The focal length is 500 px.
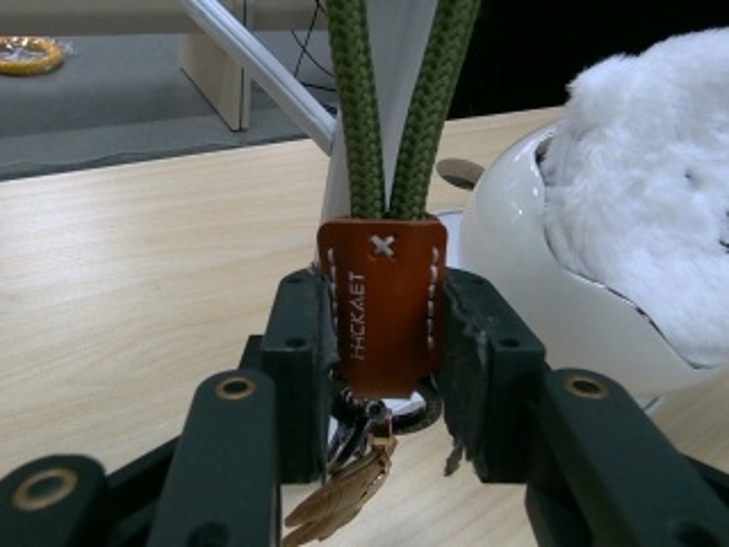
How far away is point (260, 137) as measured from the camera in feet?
5.453

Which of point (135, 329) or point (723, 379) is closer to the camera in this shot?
point (135, 329)

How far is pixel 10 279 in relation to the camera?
0.242 metres

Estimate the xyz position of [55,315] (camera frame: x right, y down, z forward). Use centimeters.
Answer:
(-14.9, 2.0, 23.2)

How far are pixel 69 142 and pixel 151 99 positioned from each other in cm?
37.3

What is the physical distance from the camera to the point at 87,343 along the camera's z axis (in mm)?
225

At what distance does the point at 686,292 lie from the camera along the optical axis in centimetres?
18.7

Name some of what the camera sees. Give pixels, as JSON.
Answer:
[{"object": "doubled green cord", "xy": [420, 135]}, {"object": "small tan charm", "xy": [345, 502]}]

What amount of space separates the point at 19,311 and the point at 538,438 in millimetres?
246

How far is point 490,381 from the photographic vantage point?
0.077m

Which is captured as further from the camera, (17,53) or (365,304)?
(17,53)

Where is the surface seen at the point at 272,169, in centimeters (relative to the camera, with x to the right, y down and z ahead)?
(-6.8, -7.6, 36.1)

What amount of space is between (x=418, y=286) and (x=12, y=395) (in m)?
0.194

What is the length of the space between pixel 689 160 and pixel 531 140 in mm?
59

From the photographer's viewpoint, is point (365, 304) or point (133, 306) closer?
point (365, 304)

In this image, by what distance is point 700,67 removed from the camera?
18.9 cm

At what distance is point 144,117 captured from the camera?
5.095 feet

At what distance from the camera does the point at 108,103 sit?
1.558m
